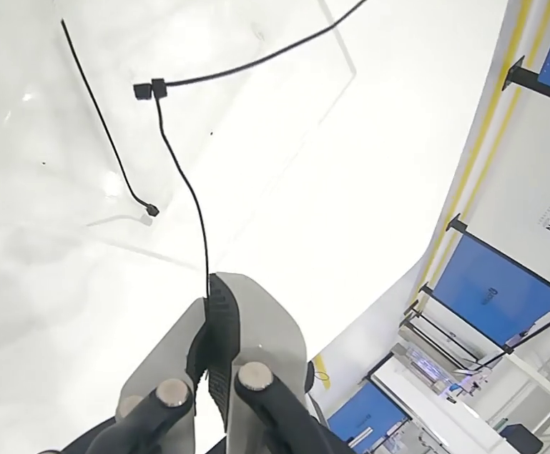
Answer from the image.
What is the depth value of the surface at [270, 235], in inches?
The surface at [270, 235] lies at roughly 10.1 in from the camera.
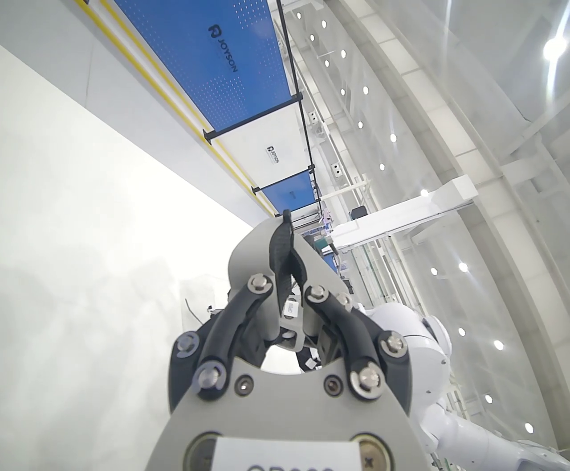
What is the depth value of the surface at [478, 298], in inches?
The surface at [478, 298] lies at roughly 150.1 in from the camera.
